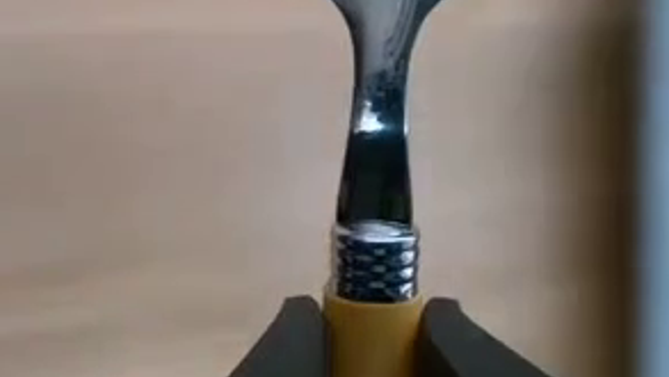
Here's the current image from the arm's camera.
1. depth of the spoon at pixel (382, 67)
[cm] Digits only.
9.5
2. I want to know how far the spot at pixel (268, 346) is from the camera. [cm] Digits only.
8.5
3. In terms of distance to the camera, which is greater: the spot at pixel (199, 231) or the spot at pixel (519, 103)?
spot at pixel (519, 103)
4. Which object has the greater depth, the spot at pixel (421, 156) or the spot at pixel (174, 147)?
spot at pixel (421, 156)
